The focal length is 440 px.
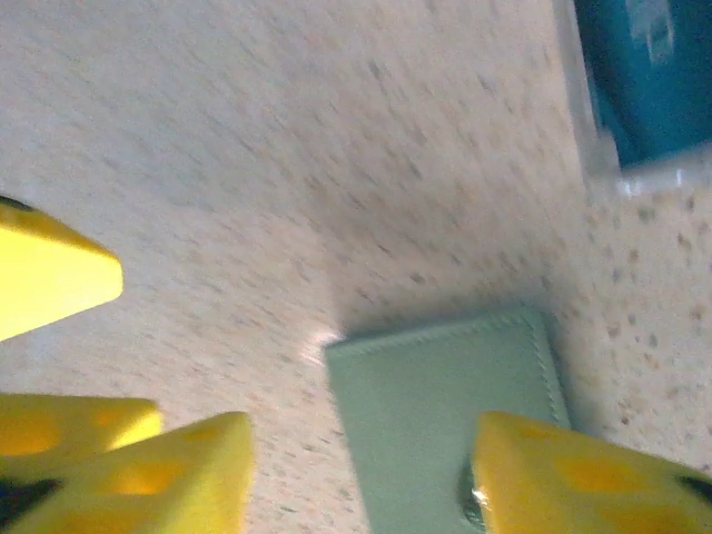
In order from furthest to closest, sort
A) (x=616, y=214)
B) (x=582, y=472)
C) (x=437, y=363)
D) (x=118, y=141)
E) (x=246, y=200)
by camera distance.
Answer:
(x=118, y=141) → (x=246, y=200) → (x=437, y=363) → (x=616, y=214) → (x=582, y=472)

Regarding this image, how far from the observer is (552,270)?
13.4cm

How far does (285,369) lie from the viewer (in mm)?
188

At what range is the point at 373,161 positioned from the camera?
0.517 ft

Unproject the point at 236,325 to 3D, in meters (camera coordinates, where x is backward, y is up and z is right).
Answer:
(-0.199, -0.025, -0.055)

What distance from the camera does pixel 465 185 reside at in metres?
0.143

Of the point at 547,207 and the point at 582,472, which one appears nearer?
the point at 582,472

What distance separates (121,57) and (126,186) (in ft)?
0.207

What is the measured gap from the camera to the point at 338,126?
162mm

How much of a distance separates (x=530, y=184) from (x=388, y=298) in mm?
62

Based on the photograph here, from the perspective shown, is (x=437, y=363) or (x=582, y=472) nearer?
(x=582, y=472)

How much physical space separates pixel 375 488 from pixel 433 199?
0.374ft

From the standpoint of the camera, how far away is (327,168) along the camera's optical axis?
6.57 inches

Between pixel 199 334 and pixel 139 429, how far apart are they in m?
0.124

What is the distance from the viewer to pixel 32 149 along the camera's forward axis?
0.854ft

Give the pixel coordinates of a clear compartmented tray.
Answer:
(651, 178)

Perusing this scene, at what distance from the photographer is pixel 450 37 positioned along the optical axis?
0.139 metres

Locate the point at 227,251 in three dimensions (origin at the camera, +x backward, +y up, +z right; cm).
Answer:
(-19.6, 0.9, -5.9)
